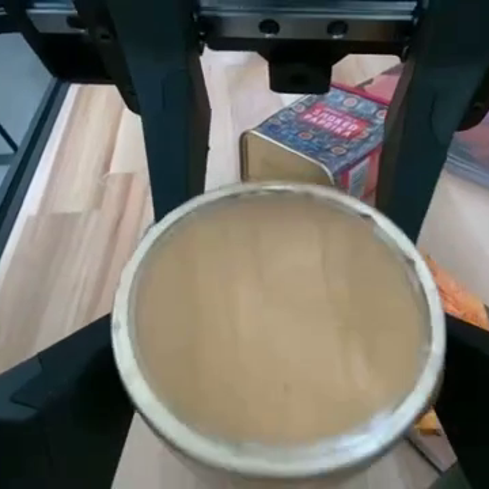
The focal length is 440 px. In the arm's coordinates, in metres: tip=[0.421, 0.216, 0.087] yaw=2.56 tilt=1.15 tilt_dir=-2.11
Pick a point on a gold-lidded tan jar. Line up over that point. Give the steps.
Gold-lidded tan jar: pixel (277, 328)
Spot straight below the gripper: (285, 322)
Error right in the image ≈ -0.003 m
Error up in the image ≈ -0.020 m
Image right, in the arm's axes = (cos(yaw), sin(yaw)) = (cos(2.56), sin(2.56)) = (-0.836, 0.549)
Image up, in the arm's axes = (-sin(yaw), cos(yaw)) = (-0.549, -0.836)
Move = error right · image right + error up · image up = -0.003 · (-0.836, 0.549) + (-0.020) · (-0.549, -0.836) = (0.013, 0.015) m
Goal = tip + move = (0.421, 0.216) + (0.013, 0.015) = (0.434, 0.231) m
Distance to move = √(0.013² + 0.015²) = 0.01985 m
Lined up already (within 0.02 m)? 0.01985 < 0.02, so yes
